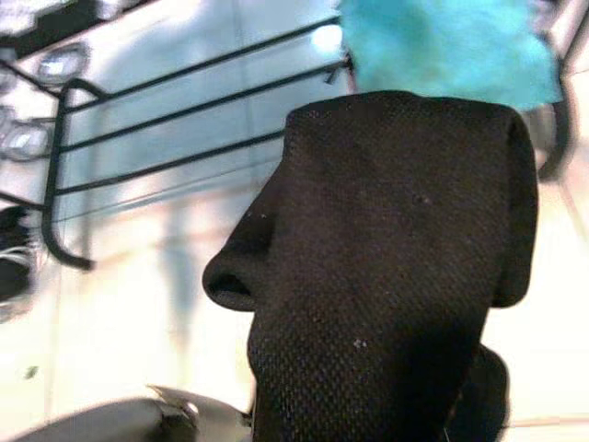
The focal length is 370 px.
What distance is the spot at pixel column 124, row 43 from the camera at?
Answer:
98.9 centimetres
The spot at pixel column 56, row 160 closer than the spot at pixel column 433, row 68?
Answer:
no
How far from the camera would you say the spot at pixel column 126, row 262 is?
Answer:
82.2 centimetres
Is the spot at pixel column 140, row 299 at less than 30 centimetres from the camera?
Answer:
no
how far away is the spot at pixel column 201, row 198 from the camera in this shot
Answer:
80.5 centimetres
